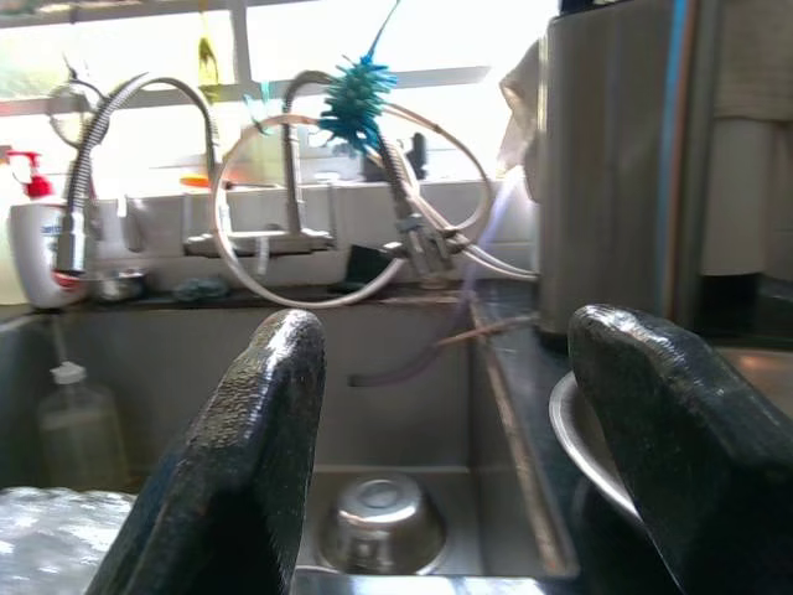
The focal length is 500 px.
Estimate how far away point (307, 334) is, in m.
0.093
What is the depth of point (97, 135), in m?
0.452
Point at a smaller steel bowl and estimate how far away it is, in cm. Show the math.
Location: (384, 527)
Endpoints: (325, 524), (441, 524)
Apparent size = 441 - 325 = 116 px
Real size: about 12.0 cm
Distance = focal length * real size / apparent size = 500 * 12.0 / 116 = 51.7 cm
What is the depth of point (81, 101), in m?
0.639
